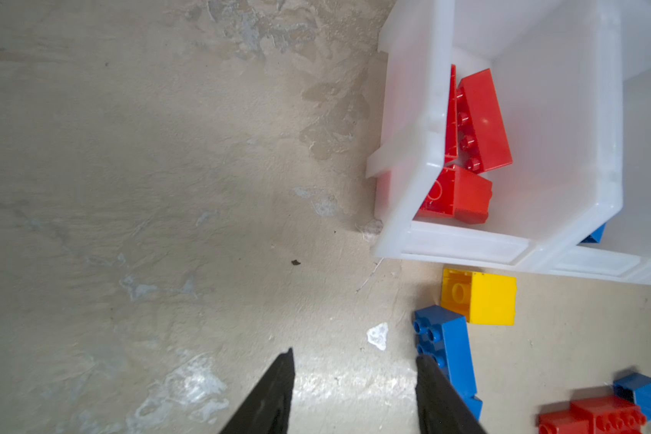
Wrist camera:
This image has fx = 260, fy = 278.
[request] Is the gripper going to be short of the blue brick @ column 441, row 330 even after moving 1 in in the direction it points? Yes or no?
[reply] yes
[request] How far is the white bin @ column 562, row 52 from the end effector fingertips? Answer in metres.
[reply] The distance from the fingertips to the white bin @ column 562, row 52 is 0.222 m.
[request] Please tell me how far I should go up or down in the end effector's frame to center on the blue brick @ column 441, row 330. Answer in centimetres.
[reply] The gripper's vertical error to the blue brick @ column 441, row 330, expressed in its own frame, is 4.2 cm down.
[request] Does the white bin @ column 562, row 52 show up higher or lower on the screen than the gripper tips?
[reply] The white bin @ column 562, row 52 is higher in the photo.
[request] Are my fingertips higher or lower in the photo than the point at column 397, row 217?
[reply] In the photo, the fingertips appear lower than the point at column 397, row 217.
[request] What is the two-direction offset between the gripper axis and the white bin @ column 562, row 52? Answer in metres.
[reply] To line the gripper up with the white bin @ column 562, row 52 in its own frame, it should move 0.139 m right and 0.106 m up.
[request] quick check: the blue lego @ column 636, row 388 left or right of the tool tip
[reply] Measured against the claw, the blue lego @ column 636, row 388 lies right.
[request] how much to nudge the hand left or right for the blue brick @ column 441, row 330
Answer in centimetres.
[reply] Seen from the wrist camera, the blue brick @ column 441, row 330 is offset from the fingertips by 5.5 cm right.
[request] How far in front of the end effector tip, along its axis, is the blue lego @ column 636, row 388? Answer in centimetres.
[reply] The along-axis distance from the fingertips to the blue lego @ column 636, row 388 works out to 8.8 cm.
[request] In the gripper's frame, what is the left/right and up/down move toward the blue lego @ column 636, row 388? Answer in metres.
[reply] The sideways and vertical offset from the gripper's axis to the blue lego @ column 636, row 388 is 0.266 m right and 0.152 m down.
